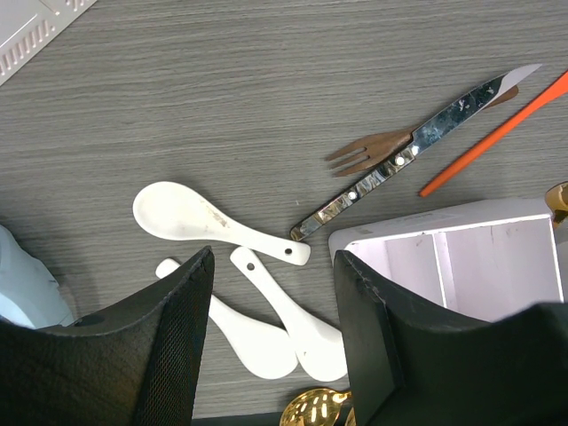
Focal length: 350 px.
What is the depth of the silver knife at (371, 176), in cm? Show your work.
True size: about 22.4 cm
Edges: (291, 236), (521, 66)
Apparent size = sqrt((521 - 291)^2 + (236 - 66)^2) = 286 px
Distance from the camera = focal length * true size / apparent size = 350 * 22.4 / 286 = 27.4 cm
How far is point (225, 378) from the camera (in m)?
0.286
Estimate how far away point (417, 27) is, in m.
0.276
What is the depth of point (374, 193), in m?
0.282
